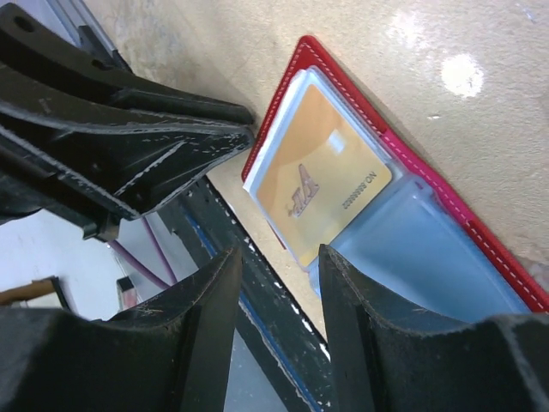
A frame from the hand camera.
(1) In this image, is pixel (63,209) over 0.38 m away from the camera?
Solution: No
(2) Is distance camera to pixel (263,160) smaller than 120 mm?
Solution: No
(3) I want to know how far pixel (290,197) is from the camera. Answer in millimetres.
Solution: It's roughly 180 mm from the lens.
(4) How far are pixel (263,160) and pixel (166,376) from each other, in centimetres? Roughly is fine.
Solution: Looks like 14 cm.
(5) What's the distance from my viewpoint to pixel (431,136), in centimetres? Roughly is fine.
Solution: About 12 cm from the camera.
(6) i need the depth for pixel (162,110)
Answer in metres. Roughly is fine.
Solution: 0.18 m from the camera.
